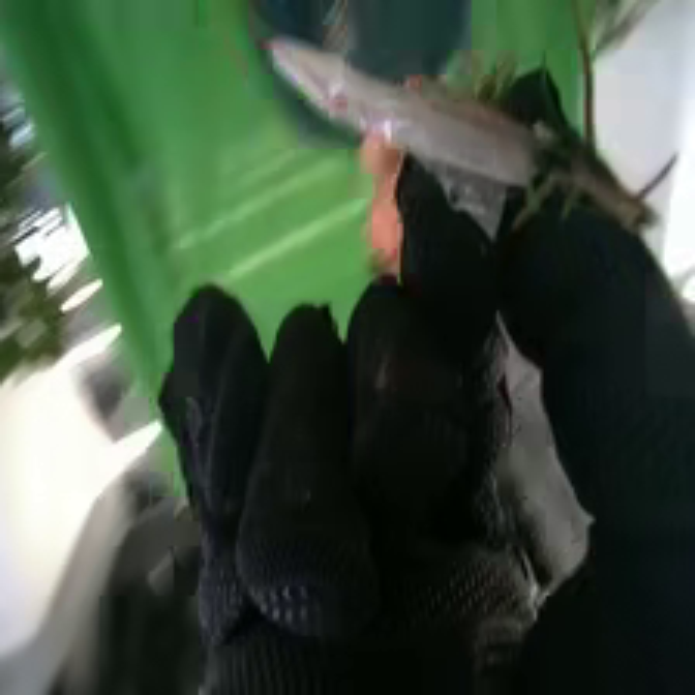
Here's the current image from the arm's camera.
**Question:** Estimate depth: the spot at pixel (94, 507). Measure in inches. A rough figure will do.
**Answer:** Depth: 102 inches.

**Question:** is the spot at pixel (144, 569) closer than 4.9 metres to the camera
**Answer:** Yes.

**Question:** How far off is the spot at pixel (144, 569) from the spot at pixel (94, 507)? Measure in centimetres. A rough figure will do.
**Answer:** Roughly 44 centimetres in a straight line.

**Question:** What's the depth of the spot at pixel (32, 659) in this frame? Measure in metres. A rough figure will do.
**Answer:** Maybe 2.08 metres.

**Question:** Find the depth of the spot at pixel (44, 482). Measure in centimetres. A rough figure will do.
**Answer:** Roughly 225 centimetres from the viewpoint.

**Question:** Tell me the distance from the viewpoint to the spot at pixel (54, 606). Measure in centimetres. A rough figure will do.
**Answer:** Somewhere near 223 centimetres.

